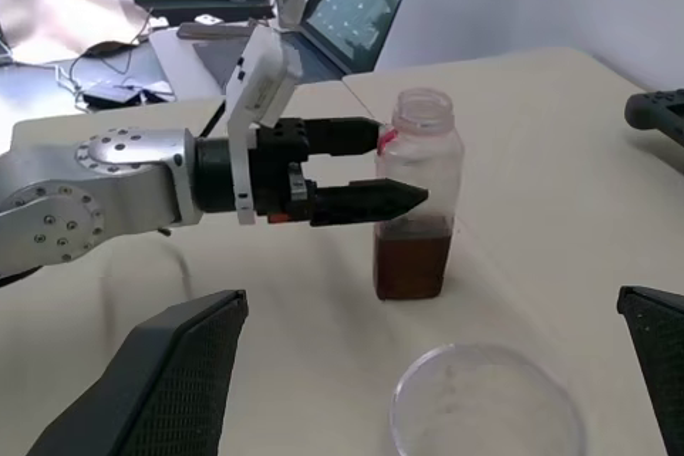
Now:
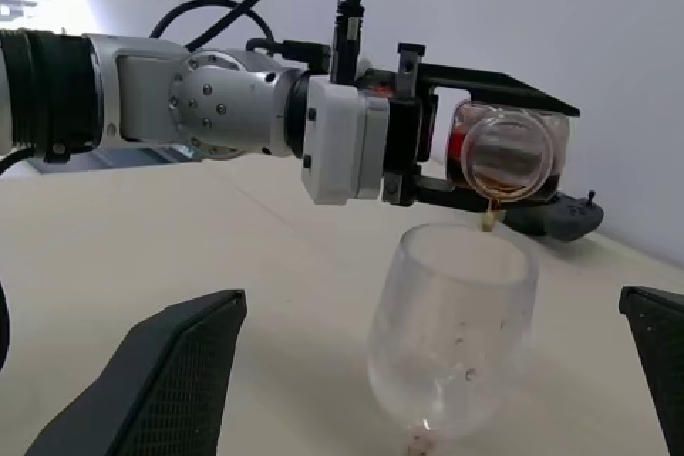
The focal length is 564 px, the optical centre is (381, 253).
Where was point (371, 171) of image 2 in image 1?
moved
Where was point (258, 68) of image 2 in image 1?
moved
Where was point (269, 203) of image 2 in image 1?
hidden
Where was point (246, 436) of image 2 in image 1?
[302, 451]
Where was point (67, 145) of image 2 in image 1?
moved
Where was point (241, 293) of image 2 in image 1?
on the gripper
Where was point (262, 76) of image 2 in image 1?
moved
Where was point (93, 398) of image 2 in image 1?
on the gripper
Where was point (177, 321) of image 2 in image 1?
on the gripper
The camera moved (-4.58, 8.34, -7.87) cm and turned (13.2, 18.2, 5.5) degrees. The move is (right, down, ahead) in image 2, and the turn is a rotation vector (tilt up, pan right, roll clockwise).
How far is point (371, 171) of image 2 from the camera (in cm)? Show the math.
In image 1: it moved, so can't triangulate
Depth by eye: about 25.2 cm
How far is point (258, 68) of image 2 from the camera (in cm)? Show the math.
In image 1: it moved, so can't triangulate
Depth by eye: about 29.3 cm
